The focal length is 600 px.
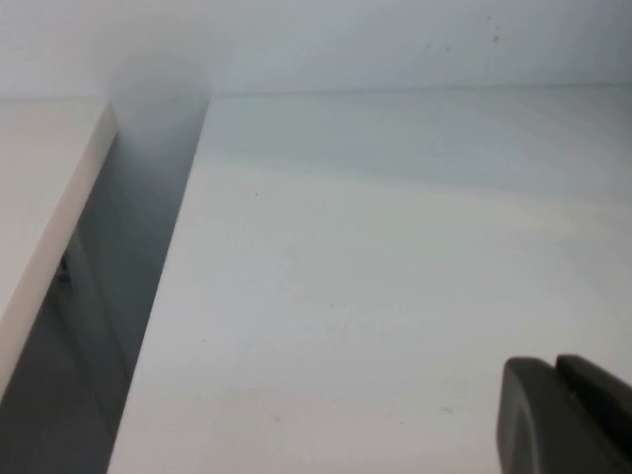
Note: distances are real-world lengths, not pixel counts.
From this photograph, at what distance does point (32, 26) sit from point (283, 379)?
415mm

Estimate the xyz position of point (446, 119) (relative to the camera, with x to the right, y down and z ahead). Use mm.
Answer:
(116, -104, 540)

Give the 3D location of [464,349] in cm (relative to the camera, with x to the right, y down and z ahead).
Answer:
(8.1, 6.2, 33.0)

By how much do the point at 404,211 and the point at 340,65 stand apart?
0.666 ft

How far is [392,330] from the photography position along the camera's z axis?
343 mm

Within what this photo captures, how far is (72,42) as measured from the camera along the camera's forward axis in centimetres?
54.7

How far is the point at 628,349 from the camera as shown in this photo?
329 mm

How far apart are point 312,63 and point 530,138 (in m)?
0.208

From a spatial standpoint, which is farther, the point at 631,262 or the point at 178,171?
the point at 178,171

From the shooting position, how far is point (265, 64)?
0.567 metres

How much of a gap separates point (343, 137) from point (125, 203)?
10.67 inches

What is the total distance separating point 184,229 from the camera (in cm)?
42.2

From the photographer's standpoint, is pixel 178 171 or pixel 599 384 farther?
pixel 178 171

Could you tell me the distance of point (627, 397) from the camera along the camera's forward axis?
0.092m

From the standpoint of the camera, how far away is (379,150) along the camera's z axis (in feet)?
1.642

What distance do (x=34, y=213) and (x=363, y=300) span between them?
251 millimetres

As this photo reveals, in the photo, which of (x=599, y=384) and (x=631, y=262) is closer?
(x=599, y=384)

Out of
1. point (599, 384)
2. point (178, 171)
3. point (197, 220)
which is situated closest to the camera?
point (599, 384)

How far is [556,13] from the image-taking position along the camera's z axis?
0.554 m

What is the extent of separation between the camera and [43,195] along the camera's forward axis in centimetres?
45.6

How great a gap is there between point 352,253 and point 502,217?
4.41 inches

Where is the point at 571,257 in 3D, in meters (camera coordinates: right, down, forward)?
(0.163, 0.013, 0.390)

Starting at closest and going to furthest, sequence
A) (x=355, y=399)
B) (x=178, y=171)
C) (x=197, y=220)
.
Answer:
(x=355, y=399)
(x=197, y=220)
(x=178, y=171)
